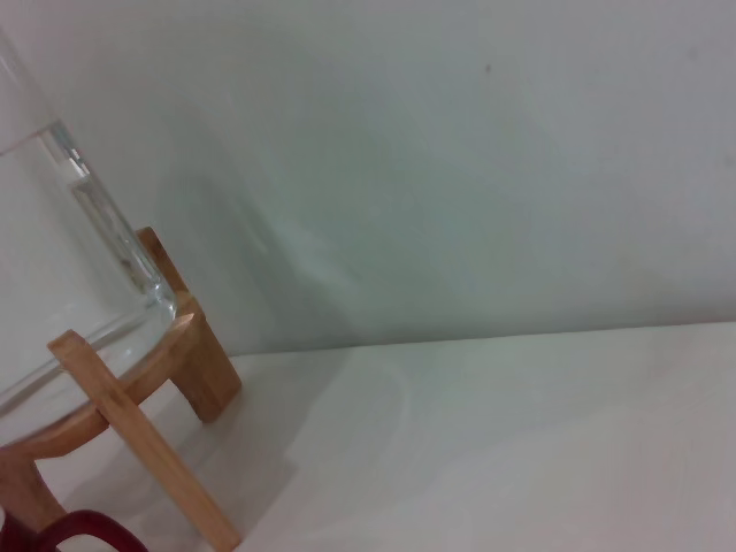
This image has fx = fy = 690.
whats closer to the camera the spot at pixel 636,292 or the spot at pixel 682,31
The spot at pixel 682,31
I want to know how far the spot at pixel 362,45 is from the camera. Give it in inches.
About 15.0 in
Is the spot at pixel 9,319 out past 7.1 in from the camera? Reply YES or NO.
YES
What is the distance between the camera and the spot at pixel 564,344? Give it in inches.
About 16.1 in
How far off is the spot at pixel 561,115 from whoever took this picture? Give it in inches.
About 14.1 in
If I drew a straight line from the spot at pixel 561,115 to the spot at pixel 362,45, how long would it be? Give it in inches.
About 4.5 in
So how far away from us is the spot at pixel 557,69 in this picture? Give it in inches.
About 13.6 in
